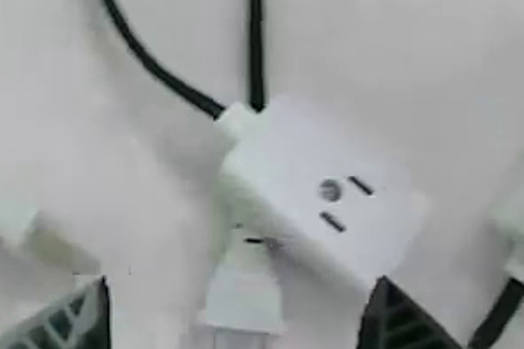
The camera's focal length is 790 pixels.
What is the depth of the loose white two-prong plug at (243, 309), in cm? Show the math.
Actual size ≈ 2.0 cm
Opposite edges: (207, 300), (282, 320)
Size in pixels = √((282 − 207)² + (320 − 300)²) = 78 px
Depth = focal length × actual size / size in pixels = 790 × 2.0 / 78 = 20.3 cm
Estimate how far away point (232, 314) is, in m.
0.203
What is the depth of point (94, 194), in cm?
22.1
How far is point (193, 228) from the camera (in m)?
0.217
